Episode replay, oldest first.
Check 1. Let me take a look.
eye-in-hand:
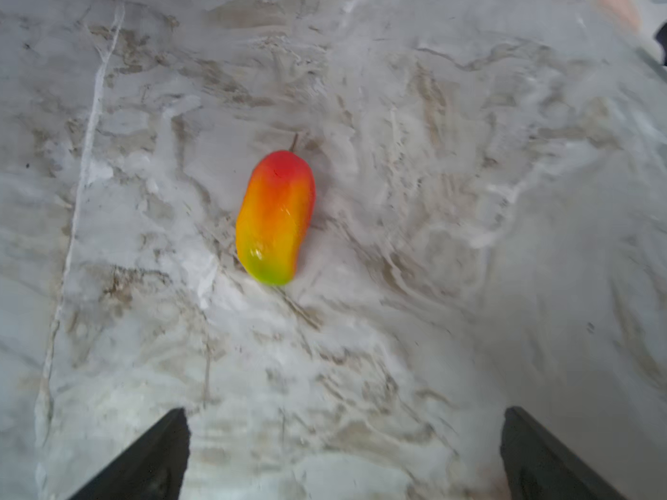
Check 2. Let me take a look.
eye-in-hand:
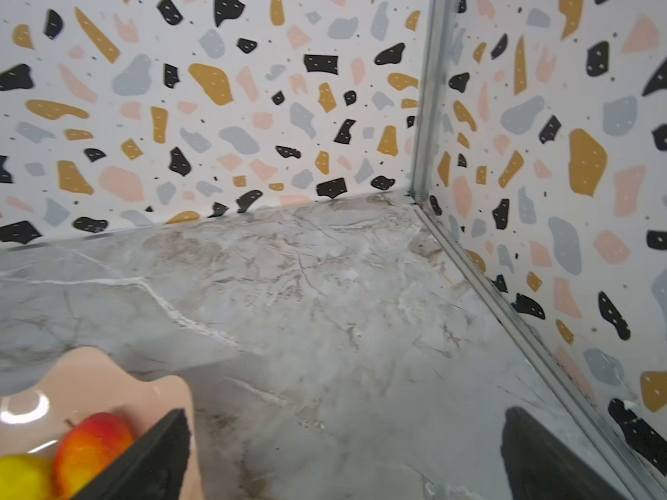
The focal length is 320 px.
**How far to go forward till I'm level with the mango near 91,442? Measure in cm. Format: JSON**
{"value_cm": 7.3}

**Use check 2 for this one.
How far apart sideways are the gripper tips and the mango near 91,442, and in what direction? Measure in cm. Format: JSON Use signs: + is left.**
{"left_cm": 16.6}

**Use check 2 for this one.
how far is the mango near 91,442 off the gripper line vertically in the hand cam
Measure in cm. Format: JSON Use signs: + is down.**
{"down_cm": 11.8}

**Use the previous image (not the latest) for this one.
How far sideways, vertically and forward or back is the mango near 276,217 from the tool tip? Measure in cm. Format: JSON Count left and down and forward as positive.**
{"left_cm": 3.9, "down_cm": -1.4, "forward_cm": 11.4}

